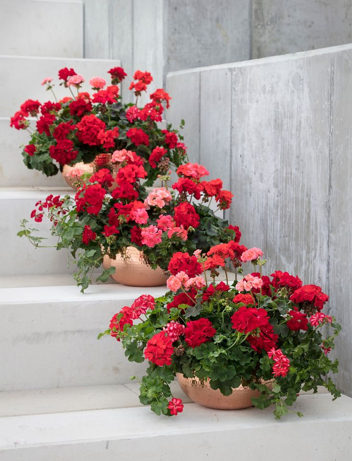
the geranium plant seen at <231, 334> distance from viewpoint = 2.84 metres
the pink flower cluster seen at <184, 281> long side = 0.11 metres
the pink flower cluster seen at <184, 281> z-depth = 2.92 metres
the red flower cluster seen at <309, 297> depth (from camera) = 2.89 metres
